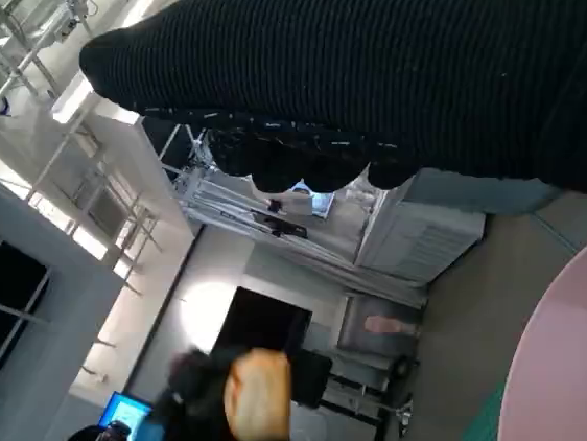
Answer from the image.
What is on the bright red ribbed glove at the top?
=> The ribbed glove-like thing at the top is black, not red, and has pale stitch marks along its edge.
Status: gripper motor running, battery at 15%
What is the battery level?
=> 15%
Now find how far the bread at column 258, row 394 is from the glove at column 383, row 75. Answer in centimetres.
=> about 22.4 cm
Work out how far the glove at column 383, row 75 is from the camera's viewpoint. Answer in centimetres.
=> about 9.4 cm
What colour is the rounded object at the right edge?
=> It is pink.
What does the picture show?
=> A tilted indoor view of a room with metal frames, screens and equipment, with a dark ribbed shape across the top and a blurry golden-brown item near the bottom.
